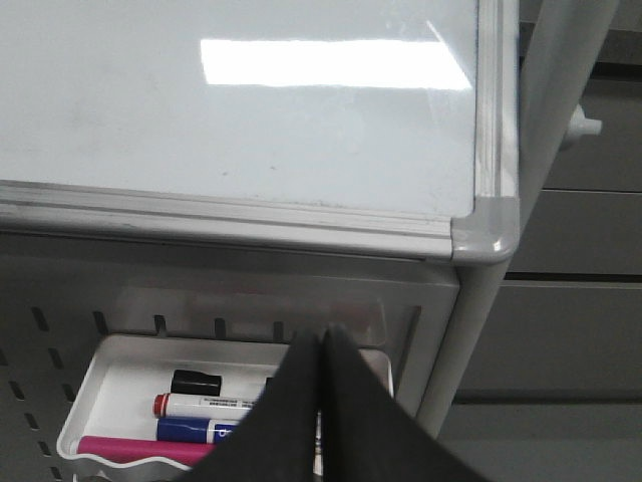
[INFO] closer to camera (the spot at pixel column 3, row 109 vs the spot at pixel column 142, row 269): The spot at pixel column 3, row 109
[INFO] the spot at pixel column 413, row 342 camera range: 12.8 inches
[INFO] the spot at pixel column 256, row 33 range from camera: 9.4 inches
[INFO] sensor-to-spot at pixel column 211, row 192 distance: 8.8 inches
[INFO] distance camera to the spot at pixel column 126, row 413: 12.8 inches
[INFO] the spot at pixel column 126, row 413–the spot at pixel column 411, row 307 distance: 7.8 inches
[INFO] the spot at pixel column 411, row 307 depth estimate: 12.0 inches
